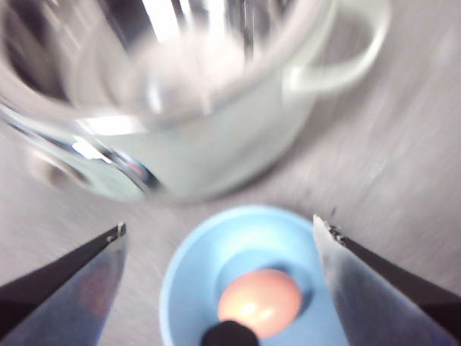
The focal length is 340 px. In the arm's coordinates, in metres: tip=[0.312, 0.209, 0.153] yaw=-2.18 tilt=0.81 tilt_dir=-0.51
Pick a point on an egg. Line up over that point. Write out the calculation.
Egg: at (260, 298)
Where the gripper would land: (239, 274)
Gap right in the image ≈ 0.014 m
Gap up in the image ≈ -0.017 m
Image right, in the arm's axes = (cos(yaw), sin(yaw)) = (cos(-2.18), sin(-2.18)) = (-0.572, -0.820)
Image up, in the arm's axes = (-sin(yaw), cos(yaw)) = (0.820, -0.572)
Move = gap right × image right + gap up × image up = 0.014 × (-0.572, -0.820) + (-0.017) × (0.820, -0.572) = (-0.022, -0.002) m
Target = tip + move = (0.312, 0.209) + (-0.022, -0.002) = (0.290, 0.207) m
Distance to move = √((-0.022)² + (-0.002)²) = 0.022 m
Lined up to begin with (within 0.02 m)? 0.022 ≥ 0.02, so no
